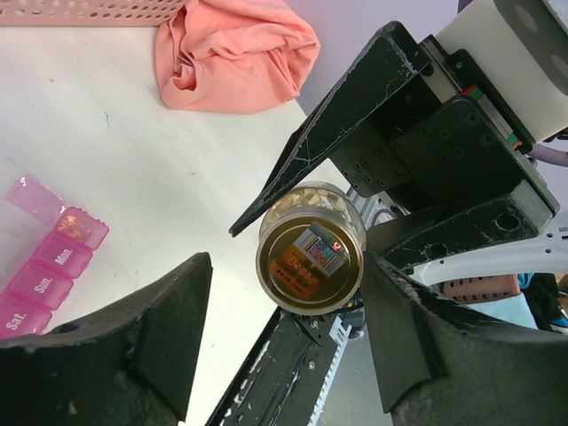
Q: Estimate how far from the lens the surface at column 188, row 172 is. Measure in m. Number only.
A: 0.432
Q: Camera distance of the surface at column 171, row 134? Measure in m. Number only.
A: 0.431
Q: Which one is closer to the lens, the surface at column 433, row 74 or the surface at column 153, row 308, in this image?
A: surface at column 153, row 308
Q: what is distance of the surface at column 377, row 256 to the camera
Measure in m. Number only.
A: 0.131
